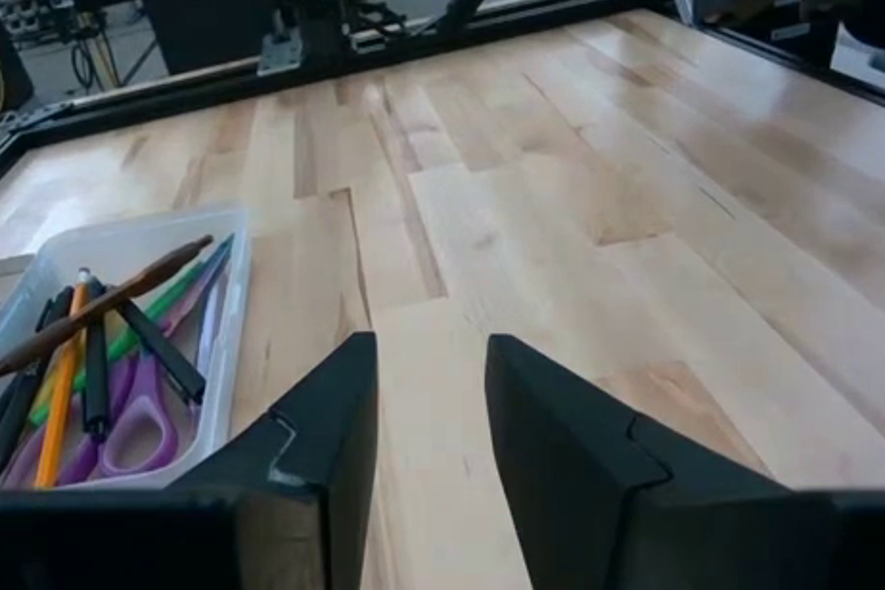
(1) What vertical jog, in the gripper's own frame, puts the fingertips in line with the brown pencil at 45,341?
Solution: The gripper's vertical error to the brown pencil at 45,341, expressed in its own frame, is 10.1 cm down.
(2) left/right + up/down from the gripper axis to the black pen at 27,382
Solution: Aligning the claw with the black pen at 27,382 in gripper coordinates takes 18.8 cm left and 11.4 cm down.
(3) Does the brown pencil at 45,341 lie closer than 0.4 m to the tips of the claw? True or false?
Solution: True
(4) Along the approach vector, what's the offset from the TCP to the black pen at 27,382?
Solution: The axial distance from the jaws to the black pen at 27,382 is 17.5 cm.
